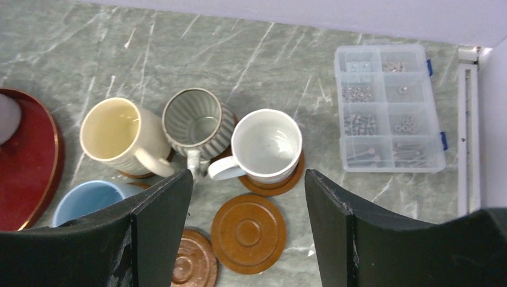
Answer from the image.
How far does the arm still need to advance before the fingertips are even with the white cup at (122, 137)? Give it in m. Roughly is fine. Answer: Around 0.19 m forward.
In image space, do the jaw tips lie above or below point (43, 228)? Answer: The jaw tips appear above point (43, 228) in the picture.
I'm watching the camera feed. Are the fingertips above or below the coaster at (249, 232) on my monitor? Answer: In the photo, the fingertips are above the coaster at (249, 232).
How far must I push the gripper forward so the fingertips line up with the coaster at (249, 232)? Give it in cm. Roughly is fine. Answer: Around 6 cm to go.
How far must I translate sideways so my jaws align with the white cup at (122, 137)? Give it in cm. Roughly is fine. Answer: Just about 21 cm to the left.
